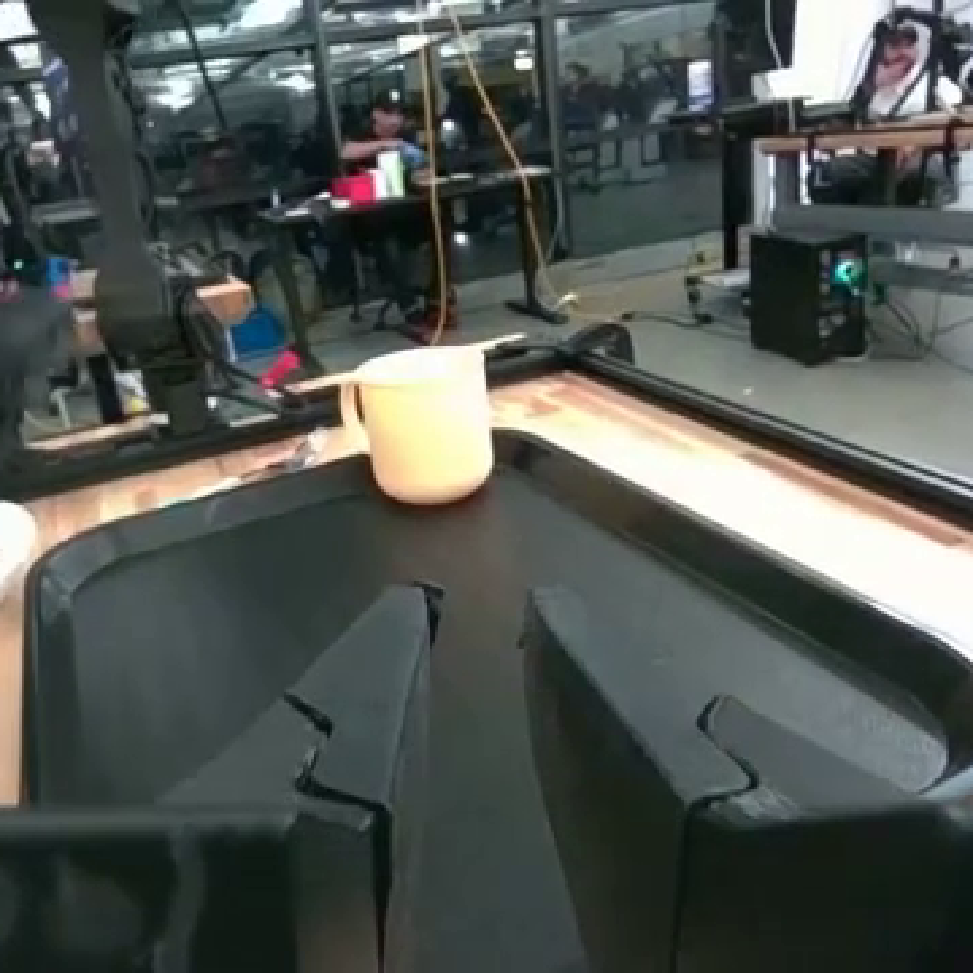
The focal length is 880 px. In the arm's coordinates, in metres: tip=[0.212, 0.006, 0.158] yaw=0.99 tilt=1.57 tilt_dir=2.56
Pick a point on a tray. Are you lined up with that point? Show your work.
Tray: pixel (193, 598)
Spot straight below the gripper: below the image
Error right in the image ≈ -0.170 m
Error up in the image ≈ 0.365 m
Image right, in the arm's axes = (cos(yaw), sin(yaw)) = (cos(0.99), sin(0.99)) = (0.549, 0.836)
Image up, in the arm's axes = (-sin(yaw), cos(yaw)) = (-0.836, 0.549)
Move = error right * image right + error up * image up = -0.170 * (0.549, 0.836) + 0.365 * (-0.836, 0.549) = (-0.398, 0.058) m
Goal = tip + move = (0.212, 0.006) + (-0.398, 0.058) = (-0.186, 0.064) m
Distance to move = sqrt((-0.398)^2 + 0.058^2) = 0.402 m
Lined up (within 0.02 m)? 0.402 >= 0.02, so no
